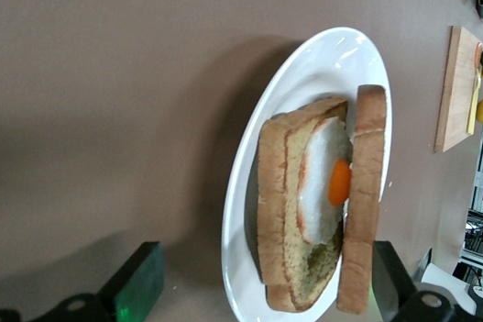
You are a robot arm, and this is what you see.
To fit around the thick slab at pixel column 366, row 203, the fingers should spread two centimetres.
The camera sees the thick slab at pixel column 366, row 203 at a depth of twenty-one centimetres.
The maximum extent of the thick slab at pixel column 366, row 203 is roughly fourteen centimetres.
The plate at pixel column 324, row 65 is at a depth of twenty-five centimetres.
